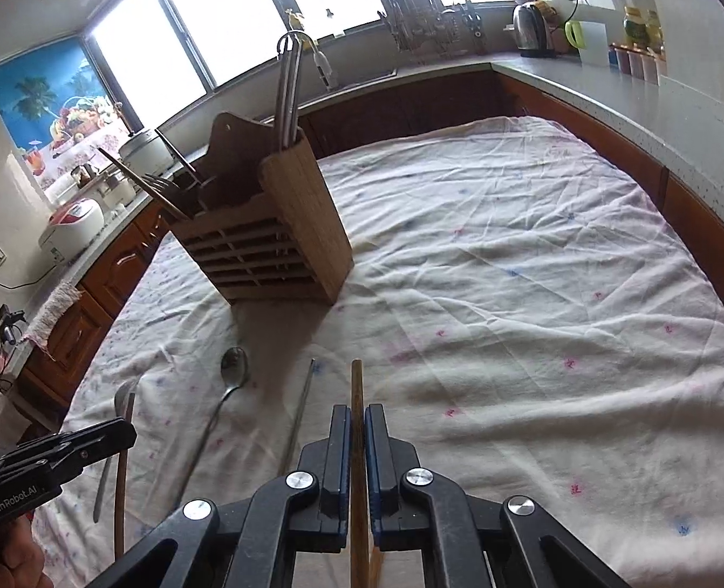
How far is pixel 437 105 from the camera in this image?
106.1 cm

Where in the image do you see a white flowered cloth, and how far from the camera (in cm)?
[535, 293], 22.7 cm

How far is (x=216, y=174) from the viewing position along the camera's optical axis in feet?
0.991

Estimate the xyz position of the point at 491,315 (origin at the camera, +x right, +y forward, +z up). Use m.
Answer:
(0.094, 0.229, -0.014)

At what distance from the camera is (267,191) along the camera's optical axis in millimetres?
224

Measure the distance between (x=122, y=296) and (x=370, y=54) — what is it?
156.6 cm

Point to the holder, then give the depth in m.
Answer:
(266, 239), 0.264 m

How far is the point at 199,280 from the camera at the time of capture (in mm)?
432

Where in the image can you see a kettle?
(530,29)

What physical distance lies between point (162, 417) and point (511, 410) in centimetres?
30.1

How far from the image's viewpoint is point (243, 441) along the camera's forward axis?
0.219 m

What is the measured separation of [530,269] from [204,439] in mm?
301

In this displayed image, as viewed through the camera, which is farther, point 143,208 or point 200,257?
point 143,208

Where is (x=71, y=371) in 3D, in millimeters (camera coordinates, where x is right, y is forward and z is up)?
(-948, 752, -222)

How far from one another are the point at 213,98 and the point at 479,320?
206.7 cm

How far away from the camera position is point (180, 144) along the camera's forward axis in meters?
1.805

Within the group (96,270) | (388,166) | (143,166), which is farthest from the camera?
(143,166)

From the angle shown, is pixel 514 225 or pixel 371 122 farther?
pixel 371 122

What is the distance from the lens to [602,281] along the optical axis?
210mm

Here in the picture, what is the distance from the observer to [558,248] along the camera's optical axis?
9.86 inches
